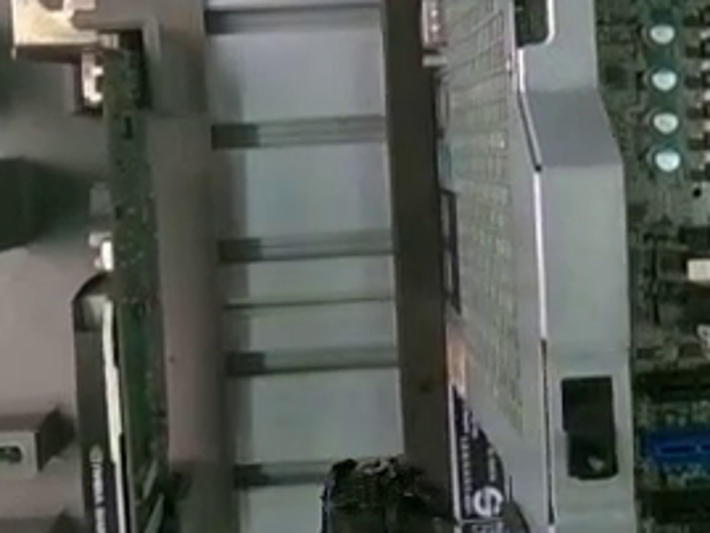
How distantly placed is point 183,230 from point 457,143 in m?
0.108

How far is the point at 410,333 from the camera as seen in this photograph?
35.1 centimetres

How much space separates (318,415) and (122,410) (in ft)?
0.327

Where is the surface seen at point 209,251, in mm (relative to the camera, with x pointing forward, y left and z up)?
(358, 50, 5)

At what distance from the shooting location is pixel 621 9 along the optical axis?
1.111 ft

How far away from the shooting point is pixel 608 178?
0.637ft

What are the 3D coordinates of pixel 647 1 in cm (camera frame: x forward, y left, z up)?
(33.8, -9.6, 8.7)

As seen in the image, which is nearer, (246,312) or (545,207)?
(545,207)

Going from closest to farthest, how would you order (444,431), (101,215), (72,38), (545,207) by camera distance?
(545,207), (72,38), (101,215), (444,431)

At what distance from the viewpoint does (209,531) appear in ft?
1.183

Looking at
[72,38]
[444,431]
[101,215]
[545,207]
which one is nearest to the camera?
[545,207]

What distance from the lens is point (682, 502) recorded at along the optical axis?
357 millimetres

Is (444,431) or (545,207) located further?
(444,431)

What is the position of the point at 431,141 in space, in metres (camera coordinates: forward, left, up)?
(0.344, -0.025, 0.042)

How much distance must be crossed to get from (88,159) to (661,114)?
0.631 ft

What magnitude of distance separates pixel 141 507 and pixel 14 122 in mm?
140

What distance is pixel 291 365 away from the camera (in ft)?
1.211

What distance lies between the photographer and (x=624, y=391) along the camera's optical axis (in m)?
0.200

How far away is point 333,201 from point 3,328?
122mm

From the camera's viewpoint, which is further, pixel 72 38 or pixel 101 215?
pixel 101 215

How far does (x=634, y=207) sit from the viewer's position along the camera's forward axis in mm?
347

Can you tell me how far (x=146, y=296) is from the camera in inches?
12.40

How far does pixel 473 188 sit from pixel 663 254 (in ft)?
0.342
